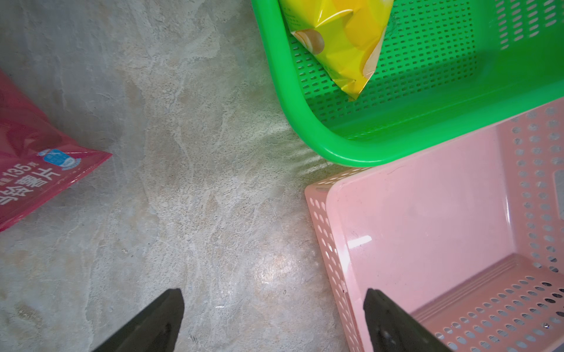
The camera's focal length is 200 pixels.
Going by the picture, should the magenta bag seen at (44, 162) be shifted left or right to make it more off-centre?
left
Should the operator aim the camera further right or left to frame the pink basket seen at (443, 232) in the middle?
right
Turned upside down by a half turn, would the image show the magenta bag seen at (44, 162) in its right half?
yes
